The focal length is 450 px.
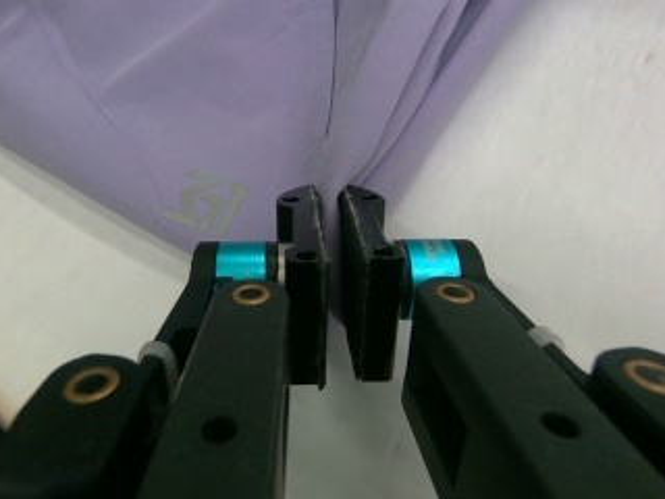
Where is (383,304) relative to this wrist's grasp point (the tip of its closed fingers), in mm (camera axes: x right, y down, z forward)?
(11, 3, -31)

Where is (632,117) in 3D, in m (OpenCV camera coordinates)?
(0.075, -0.033, 0.120)

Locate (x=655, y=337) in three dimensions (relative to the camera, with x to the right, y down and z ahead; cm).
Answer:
(6.5, 1.8, 9.7)

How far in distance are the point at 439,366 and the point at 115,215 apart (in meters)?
0.115

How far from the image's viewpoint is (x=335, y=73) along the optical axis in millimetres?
132

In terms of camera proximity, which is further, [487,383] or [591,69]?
[591,69]

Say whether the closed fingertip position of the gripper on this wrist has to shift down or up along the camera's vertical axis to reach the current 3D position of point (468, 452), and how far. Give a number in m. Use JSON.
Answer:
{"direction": "down", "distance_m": 0.020}

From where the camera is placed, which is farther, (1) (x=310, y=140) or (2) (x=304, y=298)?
(1) (x=310, y=140)

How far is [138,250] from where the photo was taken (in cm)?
13.2

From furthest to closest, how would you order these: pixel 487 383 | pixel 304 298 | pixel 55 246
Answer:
pixel 55 246 → pixel 304 298 → pixel 487 383

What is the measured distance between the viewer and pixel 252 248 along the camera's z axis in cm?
8.8

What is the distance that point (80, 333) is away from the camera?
124 mm

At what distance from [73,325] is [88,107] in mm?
76

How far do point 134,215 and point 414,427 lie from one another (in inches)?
3.89

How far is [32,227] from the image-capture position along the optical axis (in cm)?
14.6

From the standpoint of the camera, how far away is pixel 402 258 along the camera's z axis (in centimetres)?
7.9

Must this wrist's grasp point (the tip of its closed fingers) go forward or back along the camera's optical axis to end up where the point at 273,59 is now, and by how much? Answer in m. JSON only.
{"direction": "forward", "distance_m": 0.026}

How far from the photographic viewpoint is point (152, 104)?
0.145 m

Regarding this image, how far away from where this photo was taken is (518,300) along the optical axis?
106 mm

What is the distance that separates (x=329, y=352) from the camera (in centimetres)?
10.1

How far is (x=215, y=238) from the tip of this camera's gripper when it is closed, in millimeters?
31

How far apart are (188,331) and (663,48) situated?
14.0 cm

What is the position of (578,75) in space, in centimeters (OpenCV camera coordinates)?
(6.7, -4.7, 12.9)

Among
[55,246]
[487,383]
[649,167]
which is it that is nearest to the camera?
[487,383]

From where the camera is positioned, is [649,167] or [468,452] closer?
[468,452]

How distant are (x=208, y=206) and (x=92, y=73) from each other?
0.083m

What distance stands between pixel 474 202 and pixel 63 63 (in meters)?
0.154
